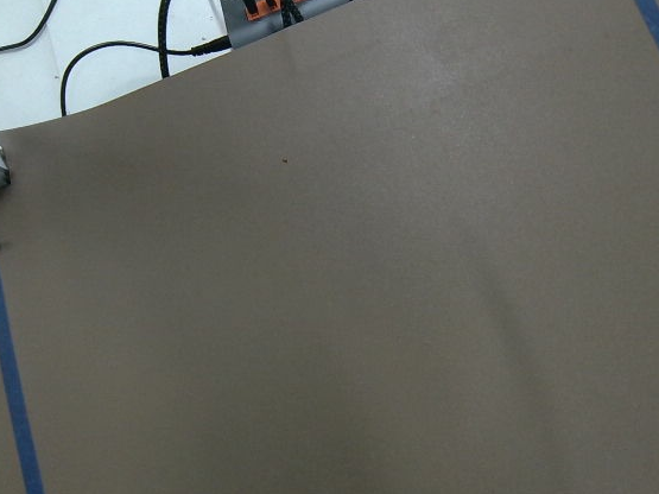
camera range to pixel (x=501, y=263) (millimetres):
283
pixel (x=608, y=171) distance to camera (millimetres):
283
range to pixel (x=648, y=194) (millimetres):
277
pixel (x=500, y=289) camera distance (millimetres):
281
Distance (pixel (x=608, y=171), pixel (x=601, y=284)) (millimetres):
60
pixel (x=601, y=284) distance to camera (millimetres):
273
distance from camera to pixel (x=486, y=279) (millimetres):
283
